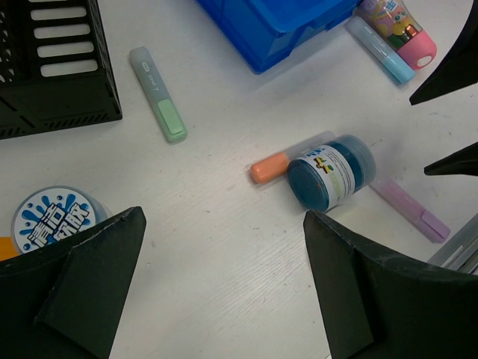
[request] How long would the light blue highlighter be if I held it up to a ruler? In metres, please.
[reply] I'd guess 0.118 m.
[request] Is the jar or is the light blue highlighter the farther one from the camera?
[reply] I think the light blue highlighter.
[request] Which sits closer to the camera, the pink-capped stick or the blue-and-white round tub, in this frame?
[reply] The blue-and-white round tub is closer to the camera.
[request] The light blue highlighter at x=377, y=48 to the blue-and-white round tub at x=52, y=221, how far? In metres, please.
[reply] ~0.442 m
